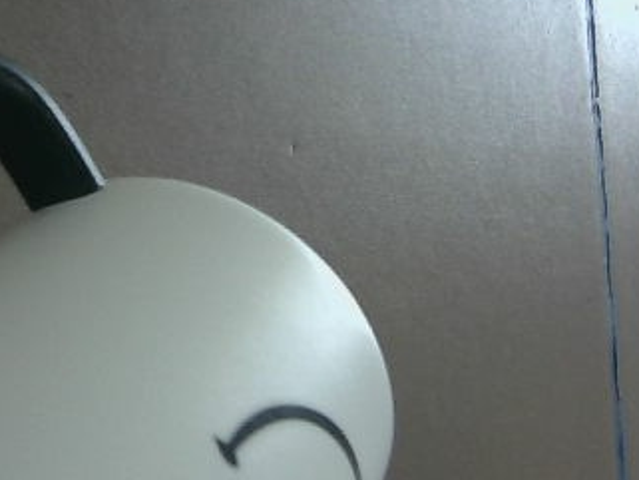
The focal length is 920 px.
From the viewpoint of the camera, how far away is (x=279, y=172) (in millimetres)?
280

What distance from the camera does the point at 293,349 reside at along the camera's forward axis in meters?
0.156

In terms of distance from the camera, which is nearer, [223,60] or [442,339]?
[223,60]

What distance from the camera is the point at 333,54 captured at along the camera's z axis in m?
0.304

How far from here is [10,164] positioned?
0.168m

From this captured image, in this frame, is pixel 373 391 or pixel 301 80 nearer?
pixel 373 391

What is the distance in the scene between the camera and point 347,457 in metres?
0.161

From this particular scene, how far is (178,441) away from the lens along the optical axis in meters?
0.126

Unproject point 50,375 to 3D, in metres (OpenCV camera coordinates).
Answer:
(-0.035, 0.018, 0.121)

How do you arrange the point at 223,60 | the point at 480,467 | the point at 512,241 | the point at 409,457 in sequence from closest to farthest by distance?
1. the point at 223,60
2. the point at 409,457
3. the point at 480,467
4. the point at 512,241

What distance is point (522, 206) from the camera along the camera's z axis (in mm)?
416

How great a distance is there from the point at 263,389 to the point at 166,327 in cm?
1.8

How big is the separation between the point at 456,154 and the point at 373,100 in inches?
2.39

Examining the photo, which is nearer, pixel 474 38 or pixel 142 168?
pixel 142 168

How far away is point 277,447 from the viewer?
141mm

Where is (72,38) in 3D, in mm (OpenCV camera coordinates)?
(-60, -49, 216)

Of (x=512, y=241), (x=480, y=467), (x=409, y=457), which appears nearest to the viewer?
(x=409, y=457)

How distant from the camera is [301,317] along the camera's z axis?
16.3 cm

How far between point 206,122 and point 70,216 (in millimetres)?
102

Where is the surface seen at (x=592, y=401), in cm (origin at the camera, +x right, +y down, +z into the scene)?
(12.9, 7.6, 46.8)

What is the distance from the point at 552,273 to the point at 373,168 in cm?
15.1

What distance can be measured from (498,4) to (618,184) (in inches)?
5.96

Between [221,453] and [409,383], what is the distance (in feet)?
0.695
